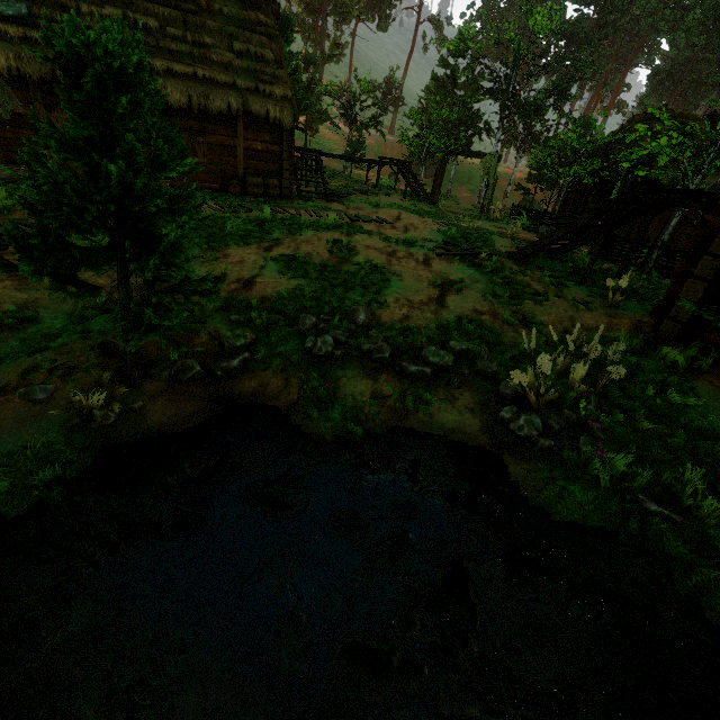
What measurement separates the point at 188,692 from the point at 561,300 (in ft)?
29.0

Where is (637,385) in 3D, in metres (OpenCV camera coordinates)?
(4.41, 0.40, 5.72)

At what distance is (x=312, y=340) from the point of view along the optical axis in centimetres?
595

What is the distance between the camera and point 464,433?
17.3 feet

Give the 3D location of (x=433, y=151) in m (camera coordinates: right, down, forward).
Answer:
(4.77, -13.50, 23.28)

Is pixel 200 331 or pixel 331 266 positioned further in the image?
pixel 331 266

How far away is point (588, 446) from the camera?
476 centimetres

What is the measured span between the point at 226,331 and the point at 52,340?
7.81 feet

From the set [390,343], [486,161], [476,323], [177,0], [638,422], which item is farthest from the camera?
[486,161]

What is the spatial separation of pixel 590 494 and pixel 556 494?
1.26 feet

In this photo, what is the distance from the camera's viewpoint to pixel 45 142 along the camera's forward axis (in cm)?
349

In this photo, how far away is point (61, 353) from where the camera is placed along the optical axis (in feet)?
16.1

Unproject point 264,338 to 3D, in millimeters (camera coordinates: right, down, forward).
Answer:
(-1612, -372, 6105)

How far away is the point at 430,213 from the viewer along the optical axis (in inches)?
732

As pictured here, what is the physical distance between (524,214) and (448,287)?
15.7 m

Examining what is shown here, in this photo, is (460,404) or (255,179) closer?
(460,404)

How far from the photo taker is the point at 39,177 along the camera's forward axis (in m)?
3.02

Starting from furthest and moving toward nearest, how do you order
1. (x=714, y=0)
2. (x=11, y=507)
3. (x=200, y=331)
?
(x=714, y=0) → (x=200, y=331) → (x=11, y=507)

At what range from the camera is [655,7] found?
148 ft

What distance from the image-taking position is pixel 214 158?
15.1 metres

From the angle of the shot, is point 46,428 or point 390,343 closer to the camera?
point 46,428

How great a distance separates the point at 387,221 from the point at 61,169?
42.5ft

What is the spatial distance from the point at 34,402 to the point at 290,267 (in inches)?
218
